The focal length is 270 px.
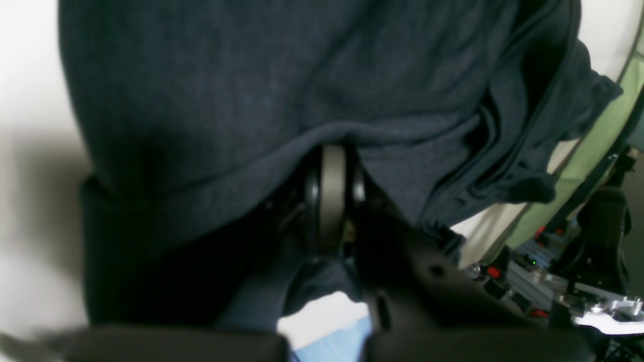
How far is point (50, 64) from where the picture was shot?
70 mm

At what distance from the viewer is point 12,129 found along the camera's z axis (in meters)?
0.07
